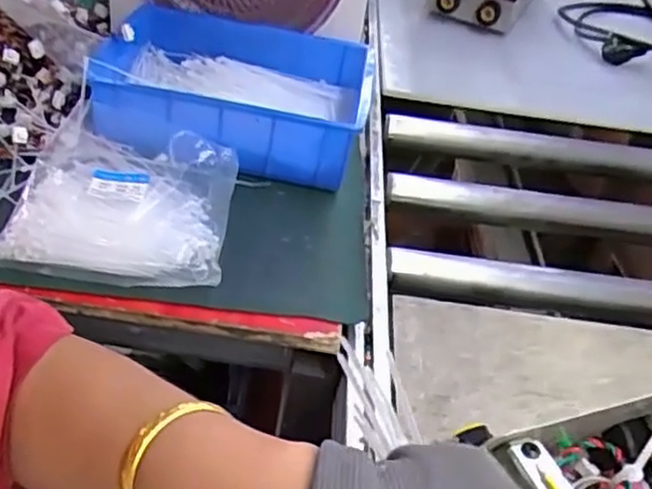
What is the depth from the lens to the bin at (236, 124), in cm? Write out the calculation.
Edge pixels: (86, 70), (364, 123)
True size across the view ≈ 32.3 cm
Apparent size = √((364 − 86)² + (123 − 70)²) = 283 px
Focal length ≈ 690 px
Distance = focal length × true size / apparent size = 690 × 32.3 / 283 = 78.8 cm
